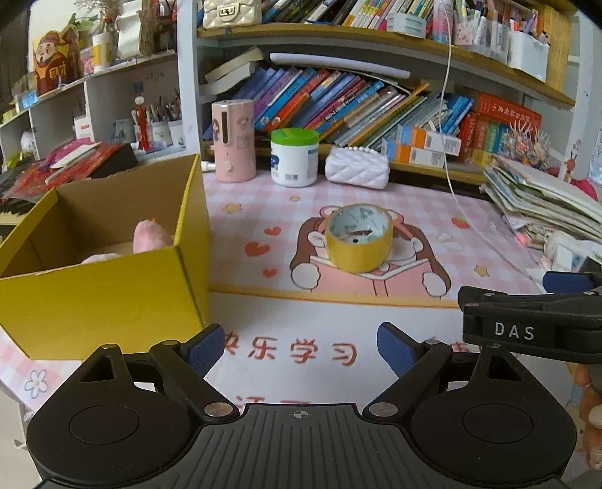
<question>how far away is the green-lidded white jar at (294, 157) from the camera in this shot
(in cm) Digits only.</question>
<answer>49.0</answer>
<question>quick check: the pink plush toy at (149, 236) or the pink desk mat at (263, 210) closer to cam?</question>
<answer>pink plush toy</answer>
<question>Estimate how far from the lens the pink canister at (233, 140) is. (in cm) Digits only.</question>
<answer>49.3</answer>
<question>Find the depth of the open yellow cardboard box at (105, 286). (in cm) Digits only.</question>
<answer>16.9</answer>
